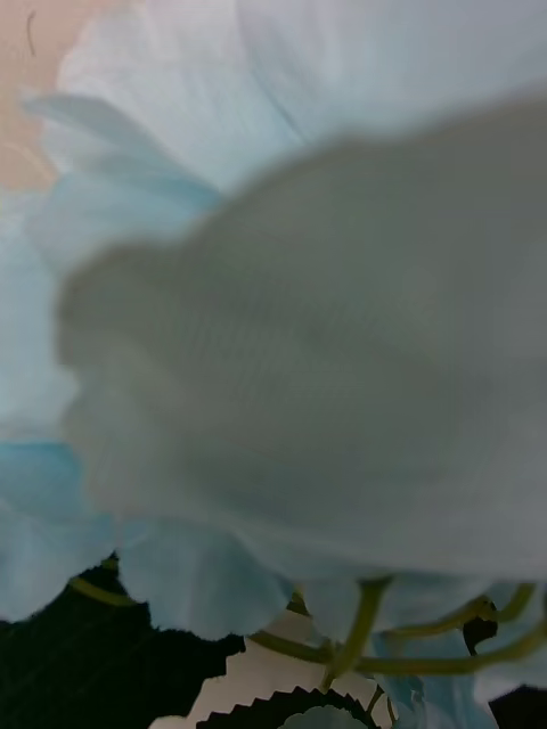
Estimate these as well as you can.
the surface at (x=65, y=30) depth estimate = 83 mm.
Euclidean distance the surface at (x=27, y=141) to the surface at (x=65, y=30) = 22 mm.
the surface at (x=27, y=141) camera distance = 91 mm.
